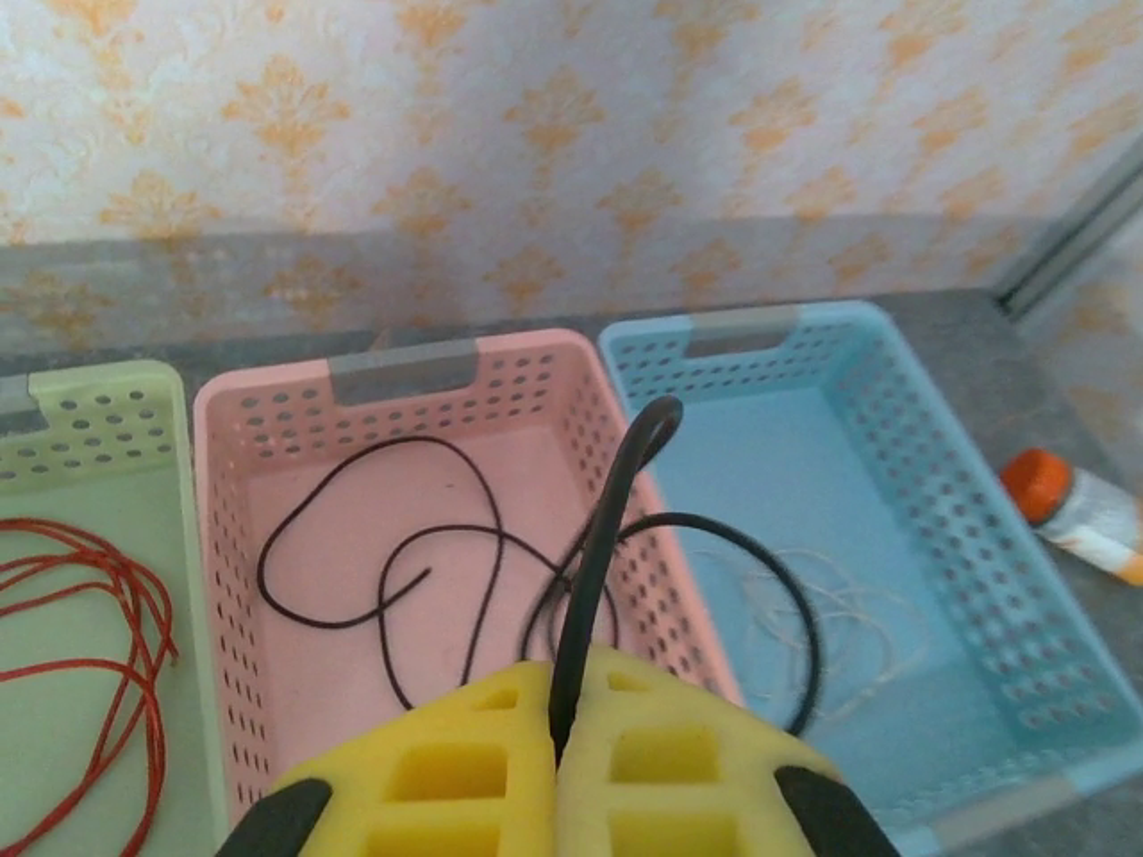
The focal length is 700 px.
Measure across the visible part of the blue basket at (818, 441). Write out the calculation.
Actual span: about 29.8 cm
Edges: (719, 313), (1032, 814)
Apparent span = sqrt((1032 - 719)^2 + (814 - 313)^2) = 591 px
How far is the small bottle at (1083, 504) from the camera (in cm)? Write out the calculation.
Actual span: about 5.1 cm
Edges: (1062, 546), (1098, 478)
Apparent span = sqrt((1098 - 1062)^2 + (546 - 478)^2) = 77 px
Distance from the camera = focal length * actual span / apparent span = 700 * 5.1 / 77 = 46.4 cm
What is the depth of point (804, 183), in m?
0.492
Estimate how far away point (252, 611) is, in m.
0.349
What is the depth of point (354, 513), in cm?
40.5
